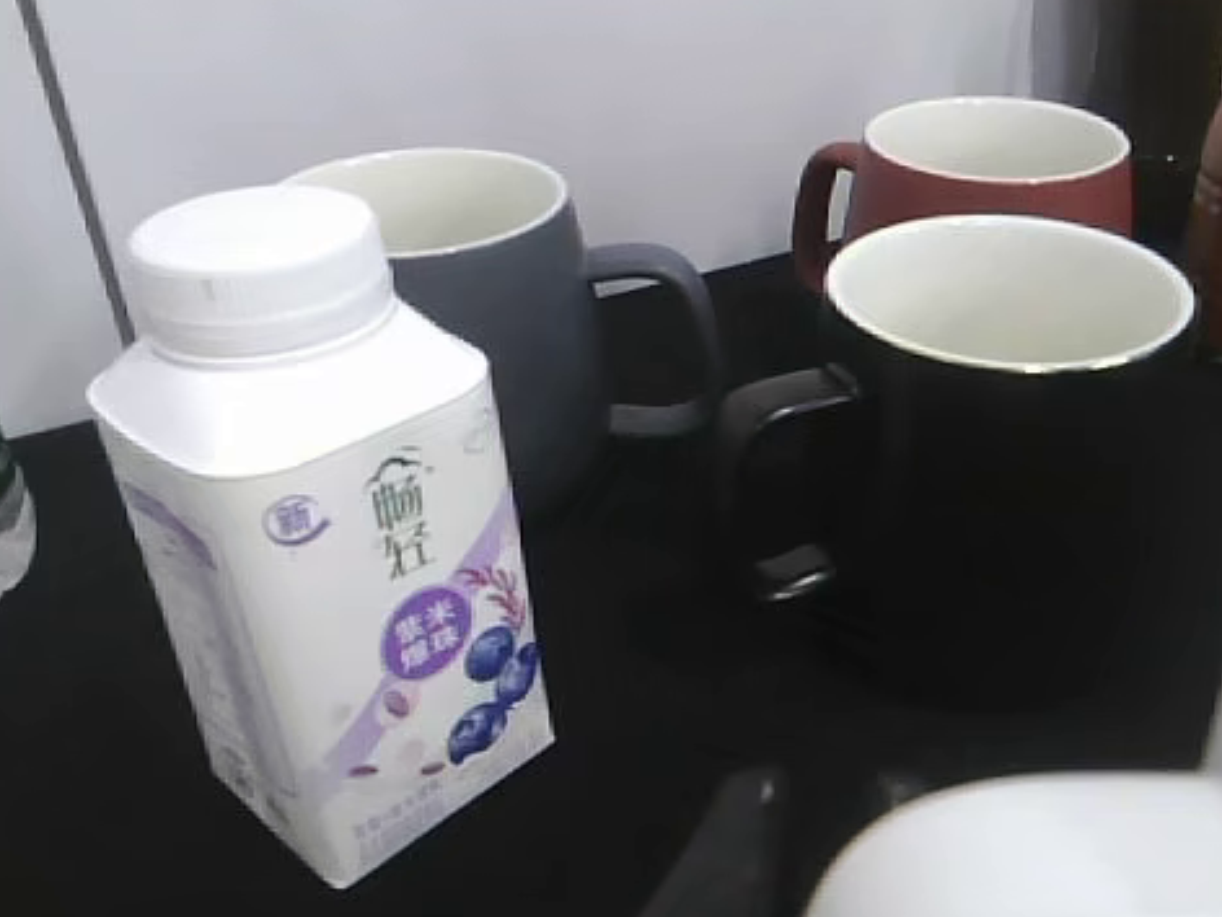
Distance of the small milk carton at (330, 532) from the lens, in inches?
about 8.1 in
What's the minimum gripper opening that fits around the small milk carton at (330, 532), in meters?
about 0.067 m
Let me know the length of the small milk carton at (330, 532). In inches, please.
about 4.7 in
